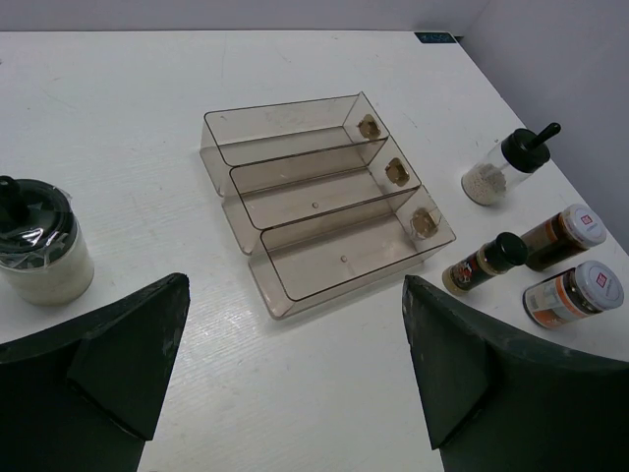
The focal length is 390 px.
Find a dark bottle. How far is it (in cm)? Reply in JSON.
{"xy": [505, 253], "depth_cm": 41.7}
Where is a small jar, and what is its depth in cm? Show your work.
Location: (586, 290)
Opposite edges: (564, 272), (580, 318)
Apparent size = √((580 - 564)² + (318 - 272)²) = 49 px
True size ≈ 6.1 cm
Depth = focal length · true size / apparent size = 390 · 6.1 / 49 = 48.6 cm
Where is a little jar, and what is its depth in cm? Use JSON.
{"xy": [46, 265], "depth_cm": 27.9}
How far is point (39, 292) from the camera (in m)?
0.311
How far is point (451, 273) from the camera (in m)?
0.495
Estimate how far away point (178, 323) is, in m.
0.139
